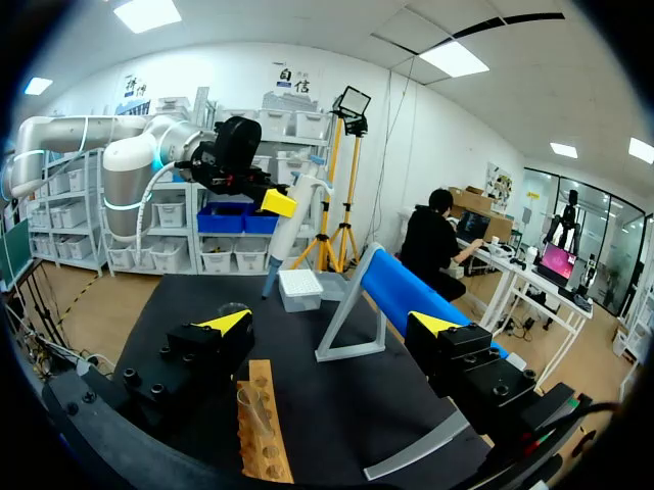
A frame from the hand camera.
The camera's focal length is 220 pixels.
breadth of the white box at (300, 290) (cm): 11.4
